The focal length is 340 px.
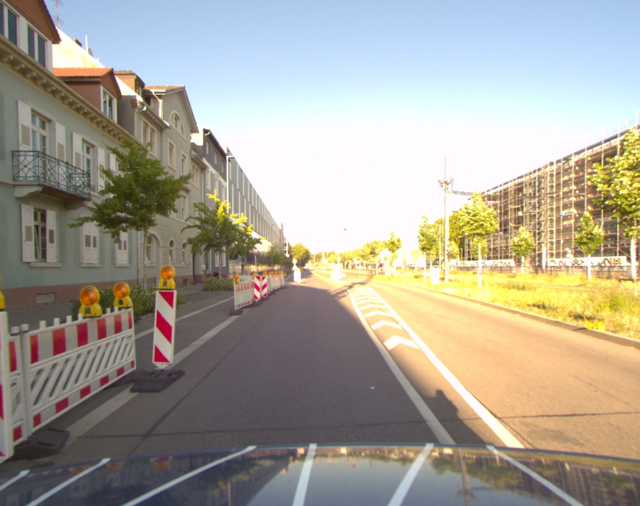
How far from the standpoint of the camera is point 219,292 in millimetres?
22686

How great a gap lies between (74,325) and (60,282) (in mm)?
12240

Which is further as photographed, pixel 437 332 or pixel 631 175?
pixel 631 175

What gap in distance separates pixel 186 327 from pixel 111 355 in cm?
560

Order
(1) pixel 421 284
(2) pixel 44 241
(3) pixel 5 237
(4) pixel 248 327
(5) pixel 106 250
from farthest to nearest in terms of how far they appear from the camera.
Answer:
(1) pixel 421 284
(5) pixel 106 250
(2) pixel 44 241
(3) pixel 5 237
(4) pixel 248 327

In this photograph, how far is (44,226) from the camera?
1278cm

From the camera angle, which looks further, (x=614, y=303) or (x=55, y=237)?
(x=55, y=237)

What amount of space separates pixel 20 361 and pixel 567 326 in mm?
9467

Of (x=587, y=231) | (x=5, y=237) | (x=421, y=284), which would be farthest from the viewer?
(x=587, y=231)

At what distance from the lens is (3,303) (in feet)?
35.6

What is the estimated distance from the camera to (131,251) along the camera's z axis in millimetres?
19202

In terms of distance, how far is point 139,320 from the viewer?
35.3 feet

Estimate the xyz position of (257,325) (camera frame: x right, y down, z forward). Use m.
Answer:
(-1.82, 2.14, 9.95)

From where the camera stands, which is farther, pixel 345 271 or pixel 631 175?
pixel 345 271

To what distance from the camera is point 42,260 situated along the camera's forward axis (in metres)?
13.0

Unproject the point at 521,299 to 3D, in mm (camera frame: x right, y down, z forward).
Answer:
(7690, 1815, 13237)

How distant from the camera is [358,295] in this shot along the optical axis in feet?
62.1

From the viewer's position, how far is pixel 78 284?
14.5m

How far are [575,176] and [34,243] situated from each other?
71746mm

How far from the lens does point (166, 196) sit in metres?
12.5

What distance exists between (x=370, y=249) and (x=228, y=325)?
4263cm

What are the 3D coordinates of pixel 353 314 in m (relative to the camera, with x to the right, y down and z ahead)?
(1.12, 2.07, 11.53)

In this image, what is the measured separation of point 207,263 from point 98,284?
1757 cm
